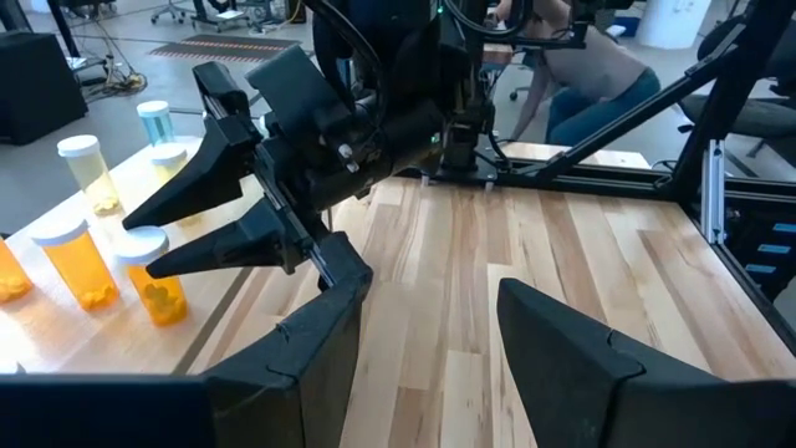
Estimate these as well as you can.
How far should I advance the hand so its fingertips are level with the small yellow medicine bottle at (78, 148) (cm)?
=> 21.2 centimeters
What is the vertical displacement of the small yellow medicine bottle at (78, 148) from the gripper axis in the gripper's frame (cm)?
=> up 0.7 centimeters
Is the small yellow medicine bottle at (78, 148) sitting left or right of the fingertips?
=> left
